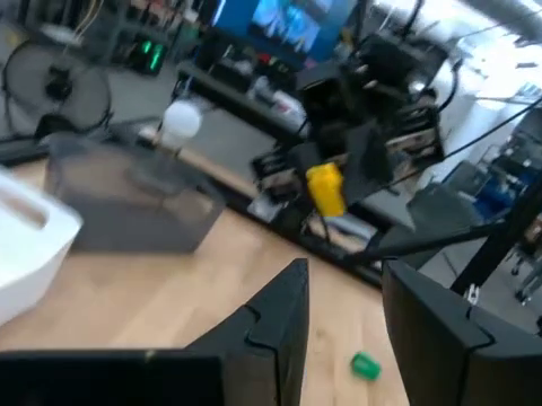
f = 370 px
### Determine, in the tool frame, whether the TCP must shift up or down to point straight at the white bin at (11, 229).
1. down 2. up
1

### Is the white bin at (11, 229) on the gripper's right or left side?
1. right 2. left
2

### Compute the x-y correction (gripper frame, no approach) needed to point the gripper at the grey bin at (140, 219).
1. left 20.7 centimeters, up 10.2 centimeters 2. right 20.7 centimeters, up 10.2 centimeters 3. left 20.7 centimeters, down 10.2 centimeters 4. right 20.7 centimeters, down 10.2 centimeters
3

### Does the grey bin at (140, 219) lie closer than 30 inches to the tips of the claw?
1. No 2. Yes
2

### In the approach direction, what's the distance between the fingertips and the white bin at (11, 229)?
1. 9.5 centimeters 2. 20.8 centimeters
2

